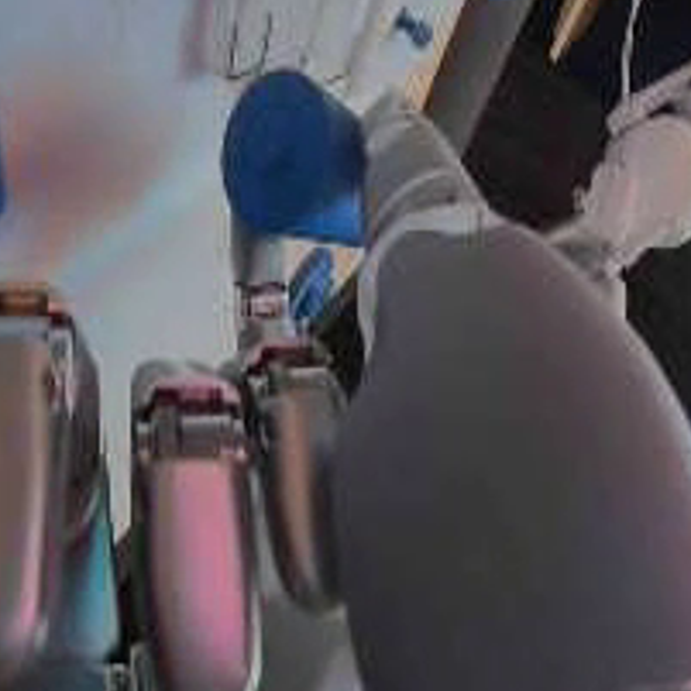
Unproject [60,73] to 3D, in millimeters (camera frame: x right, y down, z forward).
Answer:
(-77, -57, 101)

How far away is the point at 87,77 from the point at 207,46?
0.047m

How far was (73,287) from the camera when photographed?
5.84 inches

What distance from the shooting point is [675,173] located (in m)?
0.294

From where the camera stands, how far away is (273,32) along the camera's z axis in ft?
0.485

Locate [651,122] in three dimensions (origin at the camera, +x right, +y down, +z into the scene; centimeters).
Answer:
(25.4, -14.7, 31.4)

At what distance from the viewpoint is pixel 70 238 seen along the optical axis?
0.137 metres

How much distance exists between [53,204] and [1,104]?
3.5 centimetres

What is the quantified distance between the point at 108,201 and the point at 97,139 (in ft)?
0.072

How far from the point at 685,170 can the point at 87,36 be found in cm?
38.8

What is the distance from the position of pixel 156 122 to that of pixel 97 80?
0.030 meters

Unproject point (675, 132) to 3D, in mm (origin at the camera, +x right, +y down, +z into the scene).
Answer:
(264, -135, 296)

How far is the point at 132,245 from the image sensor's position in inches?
6.56

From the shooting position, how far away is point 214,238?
21.6 cm

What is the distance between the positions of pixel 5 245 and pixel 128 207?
49 mm

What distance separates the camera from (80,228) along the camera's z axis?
0.454ft

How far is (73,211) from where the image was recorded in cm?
13.2

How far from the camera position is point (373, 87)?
0.857ft
